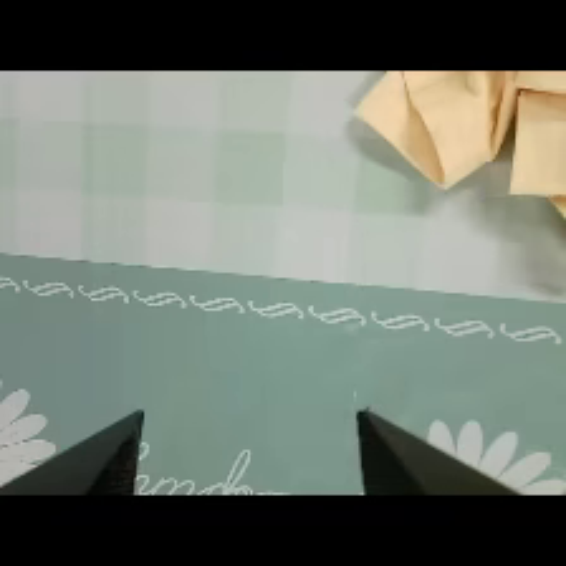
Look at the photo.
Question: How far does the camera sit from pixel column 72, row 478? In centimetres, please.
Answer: 13.9 centimetres

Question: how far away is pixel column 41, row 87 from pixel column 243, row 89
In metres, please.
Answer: 0.121 metres

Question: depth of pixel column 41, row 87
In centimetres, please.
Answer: 34.3 centimetres

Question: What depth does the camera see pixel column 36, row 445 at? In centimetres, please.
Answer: 38.9 centimetres

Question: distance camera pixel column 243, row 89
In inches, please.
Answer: 12.9 inches

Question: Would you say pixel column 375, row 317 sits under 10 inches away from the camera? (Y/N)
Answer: N

